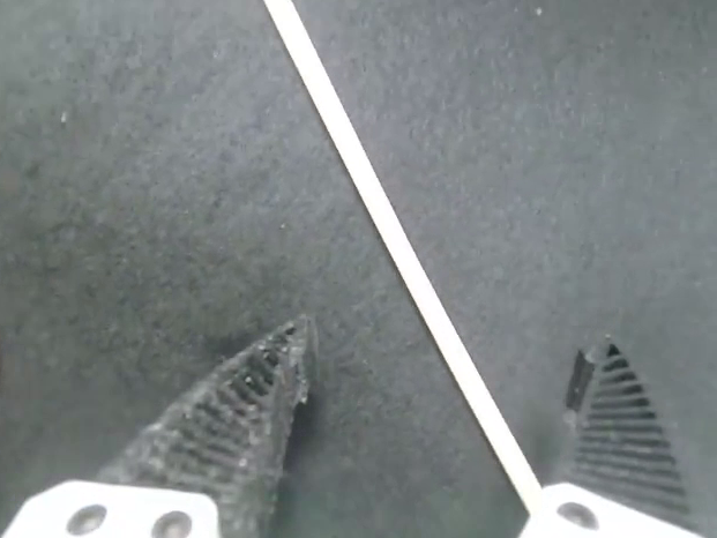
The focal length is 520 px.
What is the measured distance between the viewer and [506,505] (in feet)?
0.481

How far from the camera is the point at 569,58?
0.165 meters

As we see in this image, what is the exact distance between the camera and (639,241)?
0.163 metres

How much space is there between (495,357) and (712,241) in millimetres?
80

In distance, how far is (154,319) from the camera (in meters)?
0.137

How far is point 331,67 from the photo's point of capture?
15.1 centimetres

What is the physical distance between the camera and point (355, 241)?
0.148 metres

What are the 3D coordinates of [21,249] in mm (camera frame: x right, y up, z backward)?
(-86, 5, -133)

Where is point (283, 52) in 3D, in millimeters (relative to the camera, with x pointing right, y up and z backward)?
(-22, 62, -150)

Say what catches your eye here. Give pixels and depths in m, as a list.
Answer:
- chopstick [386, 240]: 0.148 m

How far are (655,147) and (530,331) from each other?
0.239ft

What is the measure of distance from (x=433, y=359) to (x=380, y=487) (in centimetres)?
3.7

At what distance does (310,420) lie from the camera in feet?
0.461

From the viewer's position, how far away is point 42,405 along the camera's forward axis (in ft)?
0.426

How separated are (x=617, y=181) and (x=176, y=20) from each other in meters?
0.139
